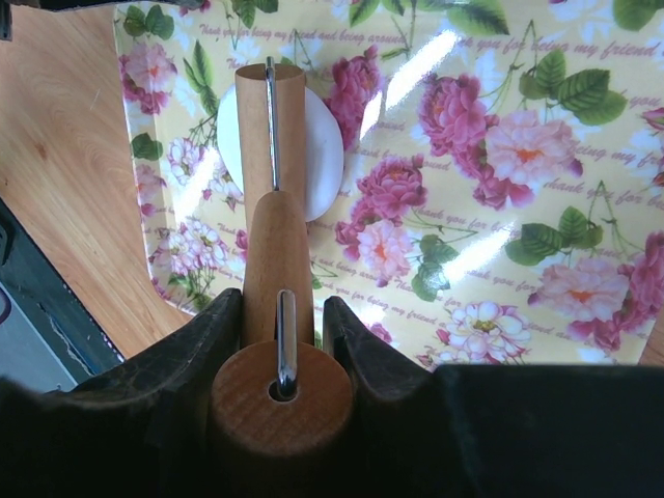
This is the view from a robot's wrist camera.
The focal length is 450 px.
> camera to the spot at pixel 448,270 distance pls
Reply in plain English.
It's about 22.3 cm away.
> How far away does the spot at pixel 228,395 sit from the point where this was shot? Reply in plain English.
It's 8.4 cm away.
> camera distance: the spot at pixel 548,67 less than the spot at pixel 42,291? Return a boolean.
True
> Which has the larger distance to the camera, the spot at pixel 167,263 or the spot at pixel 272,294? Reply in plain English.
The spot at pixel 167,263 is more distant.
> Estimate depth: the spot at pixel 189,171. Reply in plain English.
Around 28.6 cm.
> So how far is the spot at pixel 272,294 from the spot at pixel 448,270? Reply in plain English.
It's about 12.0 cm.
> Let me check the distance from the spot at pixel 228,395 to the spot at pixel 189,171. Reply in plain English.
Approximately 22.9 cm.
